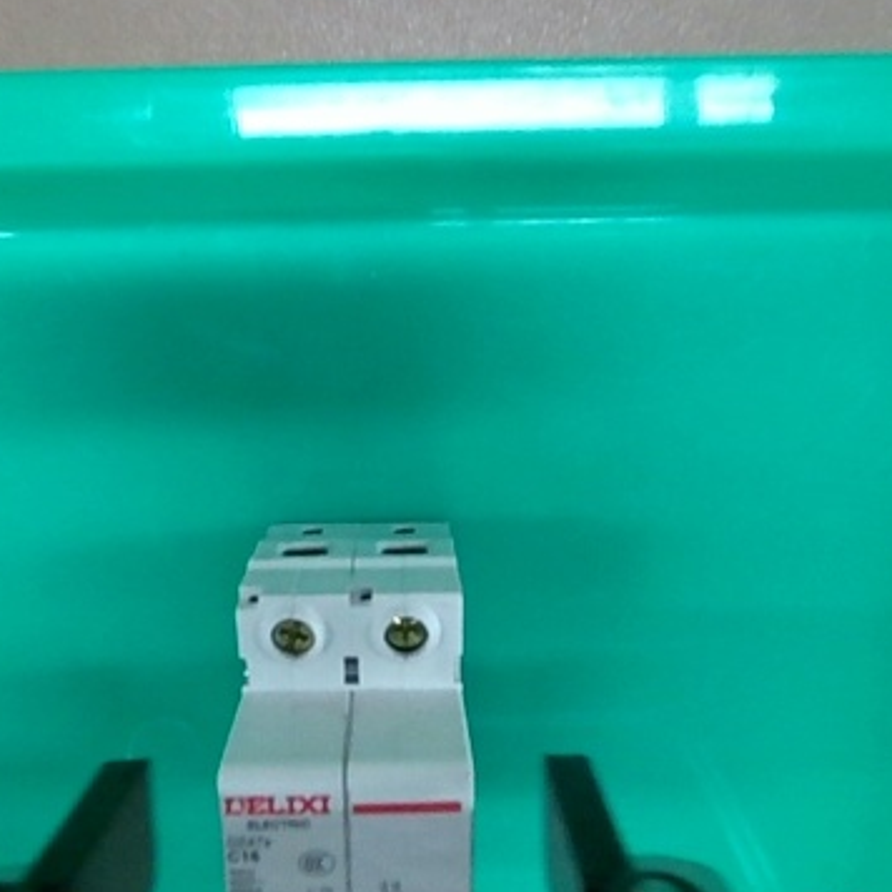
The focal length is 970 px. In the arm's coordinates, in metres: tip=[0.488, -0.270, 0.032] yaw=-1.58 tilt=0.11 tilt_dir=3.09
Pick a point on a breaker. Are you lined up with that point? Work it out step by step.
Breaker: pixel (344, 767)
Where the gripper would land: (345, 797)
Error right in the image ~ 0.002 m
Error up in the image ~ 0.020 m
Image right, in the arm's axes = (cos(yaw), sin(yaw)) = (cos(-1.58), sin(-1.58)) = (-0.009, -1.000)
Image up, in the arm's axes = (-sin(yaw), cos(yaw)) = (1.000, -0.009)
Move = error right * image right + error up * image up = 0.002 * (-0.009, -1.000) + 0.020 * (1.000, -0.009) = (0.020, -0.002) m
Goal = tip + move = (0.488, -0.270) + (0.020, -0.002) = (0.508, -0.272) m
Distance to move = sqrt(0.020**2 + (-0.002)**2) = 0.02010 m
Lined up (within 0.02 m)? 0.02010 >= 0.02, so no
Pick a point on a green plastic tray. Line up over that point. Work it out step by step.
Green plastic tray: pixel (785, 377)
Where the gripper would land: (345, 797)
Error right in the image ~ 0.083 m
Error up in the image ~ 0.065 m
Image right, in the arm's axes = (cos(yaw), sin(yaw)) = (cos(-1.58), sin(-1.58)) = (-0.009, -1.000)
Image up, in the arm's axes = (-sin(yaw), cos(yaw)) = (1.000, -0.009)
Move = error right * image right + error up * image up = 0.083 * (-0.009, -1.000) + 0.065 * (1.000, -0.009) = (0.064, -0.084) m
Goal = tip + move = (0.488, -0.270) + (0.064, -0.084) = (0.552, -0.354) m
Distance to move = sqrt(0.064**2 + (-0.084)**2) = 0.106 m
Lined up before moving (within 0.02 m)? 0.106 >= 0.02, so no
